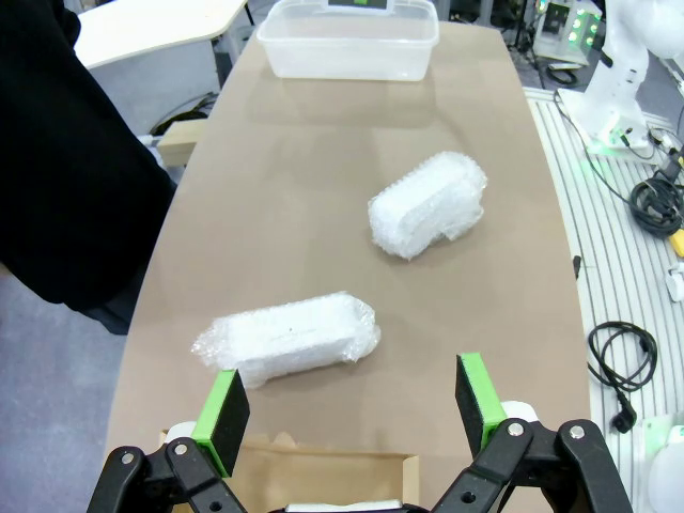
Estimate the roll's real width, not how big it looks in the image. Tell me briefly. Side to side, the width of the roll is about 7.1 cm.
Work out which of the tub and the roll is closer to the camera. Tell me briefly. Weighing the tub against the roll for camera distance, the nearer is the roll.
